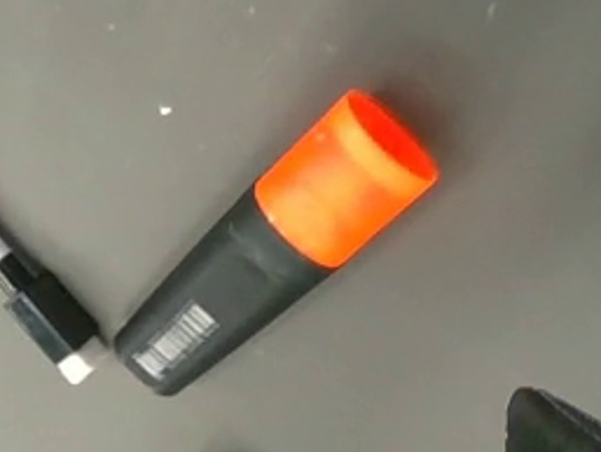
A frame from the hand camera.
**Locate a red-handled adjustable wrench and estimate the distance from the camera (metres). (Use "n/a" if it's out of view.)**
n/a

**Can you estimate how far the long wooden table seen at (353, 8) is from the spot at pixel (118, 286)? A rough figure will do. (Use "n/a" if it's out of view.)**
n/a

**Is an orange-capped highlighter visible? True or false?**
True

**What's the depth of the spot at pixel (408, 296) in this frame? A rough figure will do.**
0.22 metres

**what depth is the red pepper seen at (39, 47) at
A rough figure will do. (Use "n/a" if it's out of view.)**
n/a

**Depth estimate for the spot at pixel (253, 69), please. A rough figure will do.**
0.21 metres

